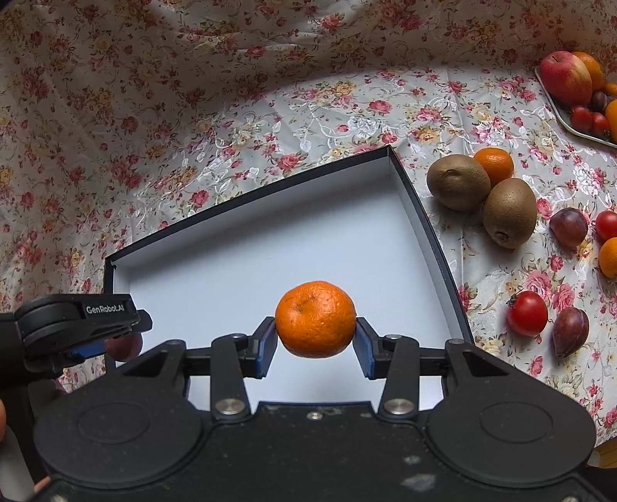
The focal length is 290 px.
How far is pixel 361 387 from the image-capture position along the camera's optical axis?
0.198 metres

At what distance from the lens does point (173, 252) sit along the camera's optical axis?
0.917 feet

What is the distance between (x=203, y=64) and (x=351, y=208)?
11.35 inches

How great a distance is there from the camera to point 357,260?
23.2 cm

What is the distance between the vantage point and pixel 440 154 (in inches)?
9.85

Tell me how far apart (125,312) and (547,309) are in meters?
0.280

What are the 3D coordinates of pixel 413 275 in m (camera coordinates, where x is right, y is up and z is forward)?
(0.076, -0.018, 0.217)

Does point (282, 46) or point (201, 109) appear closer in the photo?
point (282, 46)

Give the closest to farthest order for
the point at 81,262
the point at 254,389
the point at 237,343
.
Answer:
the point at 237,343 < the point at 254,389 < the point at 81,262

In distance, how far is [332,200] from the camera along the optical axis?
25.5 cm

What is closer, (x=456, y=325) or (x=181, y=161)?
(x=456, y=325)

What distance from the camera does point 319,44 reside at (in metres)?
0.295

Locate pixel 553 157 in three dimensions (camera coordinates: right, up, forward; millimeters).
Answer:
(253, 103, 216)

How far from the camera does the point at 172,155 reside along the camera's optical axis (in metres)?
0.357

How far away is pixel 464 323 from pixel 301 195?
169mm

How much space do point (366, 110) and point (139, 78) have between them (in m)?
0.322

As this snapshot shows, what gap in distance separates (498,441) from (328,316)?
0.081 m

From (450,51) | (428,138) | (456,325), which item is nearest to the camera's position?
(456,325)

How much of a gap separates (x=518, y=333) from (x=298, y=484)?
0.671 ft

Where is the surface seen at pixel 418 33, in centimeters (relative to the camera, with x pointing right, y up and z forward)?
(13.1, 28.3, 27.2)

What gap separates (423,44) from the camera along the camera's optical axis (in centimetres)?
28.9

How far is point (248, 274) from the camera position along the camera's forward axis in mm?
250
